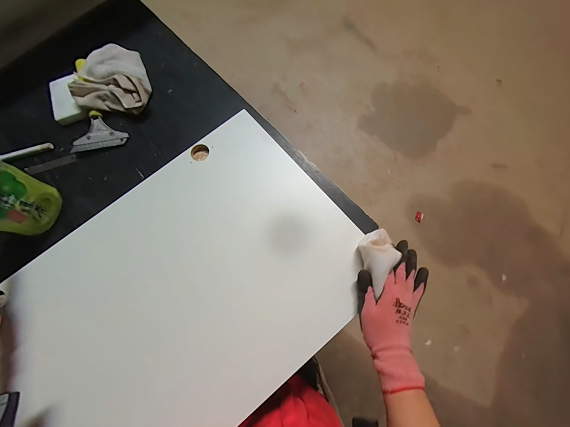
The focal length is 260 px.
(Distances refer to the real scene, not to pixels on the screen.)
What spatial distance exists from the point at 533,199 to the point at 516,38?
1035 mm

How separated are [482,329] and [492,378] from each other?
0.599ft

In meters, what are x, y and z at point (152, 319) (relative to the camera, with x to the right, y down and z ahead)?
(-0.243, 0.194, 0.481)

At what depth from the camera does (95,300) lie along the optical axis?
46.1 centimetres

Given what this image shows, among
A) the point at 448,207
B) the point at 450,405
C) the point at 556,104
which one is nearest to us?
the point at 450,405

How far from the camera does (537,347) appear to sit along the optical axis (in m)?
1.11

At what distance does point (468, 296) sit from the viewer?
3.800 ft

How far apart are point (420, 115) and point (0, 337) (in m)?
1.73

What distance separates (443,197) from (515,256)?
41.6cm

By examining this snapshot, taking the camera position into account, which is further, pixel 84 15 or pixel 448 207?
pixel 448 207

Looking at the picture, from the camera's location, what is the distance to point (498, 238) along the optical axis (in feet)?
4.06

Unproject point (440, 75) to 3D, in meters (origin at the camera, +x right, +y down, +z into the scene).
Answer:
(0.893, -0.791, 1.498)

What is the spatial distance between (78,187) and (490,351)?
1505 mm

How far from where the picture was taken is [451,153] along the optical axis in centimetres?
133.8

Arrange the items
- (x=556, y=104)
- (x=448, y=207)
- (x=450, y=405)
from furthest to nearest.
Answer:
(x=556, y=104) > (x=448, y=207) > (x=450, y=405)

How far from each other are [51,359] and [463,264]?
142.8cm

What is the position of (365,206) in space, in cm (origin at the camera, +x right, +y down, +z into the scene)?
(40.3, -3.7, 130.3)

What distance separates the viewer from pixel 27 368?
395mm

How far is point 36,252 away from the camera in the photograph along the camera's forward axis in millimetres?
440

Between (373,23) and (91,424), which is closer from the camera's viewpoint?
(91,424)

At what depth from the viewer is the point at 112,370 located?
0.43 m

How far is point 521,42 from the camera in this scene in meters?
1.54

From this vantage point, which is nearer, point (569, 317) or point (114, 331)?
point (114, 331)
